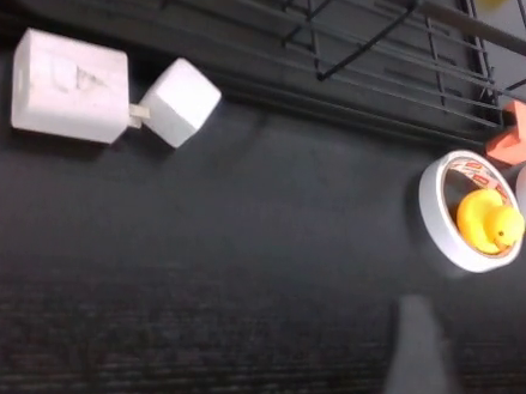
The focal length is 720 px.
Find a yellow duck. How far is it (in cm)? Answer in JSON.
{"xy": [490, 219], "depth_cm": 54.5}
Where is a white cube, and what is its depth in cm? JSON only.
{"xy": [181, 103], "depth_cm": 42.9}
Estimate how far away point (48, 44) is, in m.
0.39
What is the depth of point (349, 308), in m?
0.47
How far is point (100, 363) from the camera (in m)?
0.36
